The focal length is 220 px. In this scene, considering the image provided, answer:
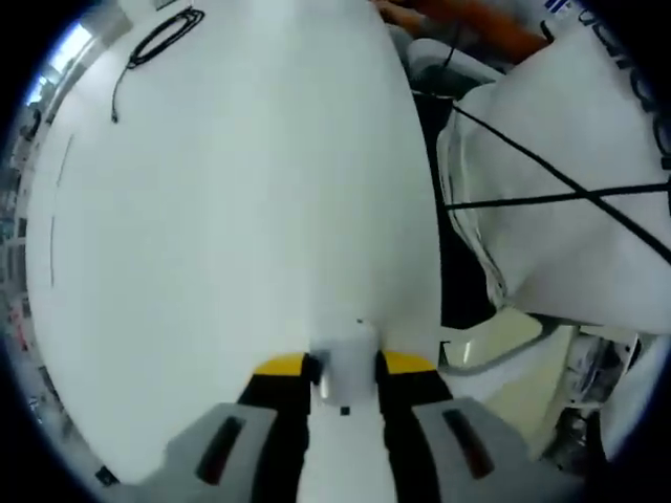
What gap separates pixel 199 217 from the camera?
0.134 meters

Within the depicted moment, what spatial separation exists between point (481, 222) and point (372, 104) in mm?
201

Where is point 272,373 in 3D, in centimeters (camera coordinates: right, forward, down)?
(-3.0, 8.3, 5.3)

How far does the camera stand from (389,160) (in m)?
0.143

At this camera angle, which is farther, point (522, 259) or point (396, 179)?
point (522, 259)

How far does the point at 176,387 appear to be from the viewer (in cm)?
12.7

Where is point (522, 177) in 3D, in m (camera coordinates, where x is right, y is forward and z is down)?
(0.188, 0.161, -0.076)

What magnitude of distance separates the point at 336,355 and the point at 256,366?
7.5 cm

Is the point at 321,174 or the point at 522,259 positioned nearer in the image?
the point at 321,174

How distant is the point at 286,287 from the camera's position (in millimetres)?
136

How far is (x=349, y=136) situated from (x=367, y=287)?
0.105 metres

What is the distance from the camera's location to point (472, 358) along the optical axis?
25.5cm

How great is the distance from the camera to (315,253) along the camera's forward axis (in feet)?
0.453

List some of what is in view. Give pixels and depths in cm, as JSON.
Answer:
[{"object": "plain white charger adapter", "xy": [346, 375], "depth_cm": 9.5}, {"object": "white desk", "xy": [231, 210], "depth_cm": 13.5}]

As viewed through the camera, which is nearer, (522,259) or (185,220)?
(185,220)

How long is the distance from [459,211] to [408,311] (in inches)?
7.81

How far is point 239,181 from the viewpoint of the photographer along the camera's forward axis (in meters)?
0.136

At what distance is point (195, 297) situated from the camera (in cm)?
13.2
